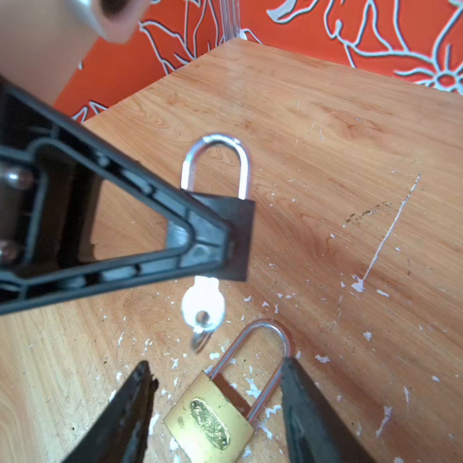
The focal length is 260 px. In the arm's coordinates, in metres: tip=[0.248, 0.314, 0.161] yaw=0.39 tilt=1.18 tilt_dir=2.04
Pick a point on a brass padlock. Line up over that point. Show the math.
Brass padlock: pixel (212, 431)
Spot straight below the gripper: (246, 416)
Error right in the picture ~ -0.026 m
Error up in the picture ~ -0.008 m
Picture right, in the arm's axes = (cos(yaw), sin(yaw)) = (cos(0.39), sin(0.39)) = (0.925, 0.380)
Picture up, in the arm's axes = (-sin(yaw), cos(yaw)) = (-0.380, 0.925)
Move = error right * picture right + error up * picture up = -0.026 * (0.925, 0.380) + (-0.008) * (-0.380, 0.925) = (-0.021, -0.017) m
Target = tip + move = (0.248, 0.314) + (-0.021, -0.017) = (0.227, 0.297) m
Length of the move = sqrt((-0.021)**2 + (-0.017)**2) = 0.027 m
Lined up before moving (within 0.02 m)? 0.027 >= 0.02, so no
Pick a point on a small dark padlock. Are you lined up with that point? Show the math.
Small dark padlock: pixel (235, 209)
Spot straight below the gripper: (246, 416)
Error right in the picture ~ 0.014 m (measured in the arm's xy plane; from this camera angle, the point appears left of the landing spot)
Error up in the picture ~ 0.042 m
Picture right, in the arm's axes = (cos(yaw), sin(yaw)) = (cos(0.39), sin(0.39)) = (0.925, 0.380)
Picture up, in the arm's axes = (-sin(yaw), cos(yaw)) = (-0.380, 0.925)
Move = error right * picture right + error up * picture up = 0.014 * (0.925, 0.380) + 0.042 * (-0.380, 0.925) = (-0.003, 0.044) m
Target = tip + move = (0.248, 0.314) + (-0.003, 0.044) = (0.245, 0.358) m
Length of the move = sqrt((-0.003)**2 + 0.044**2) = 0.044 m
Lined up (within 0.02 m)? 0.044 >= 0.02, so no
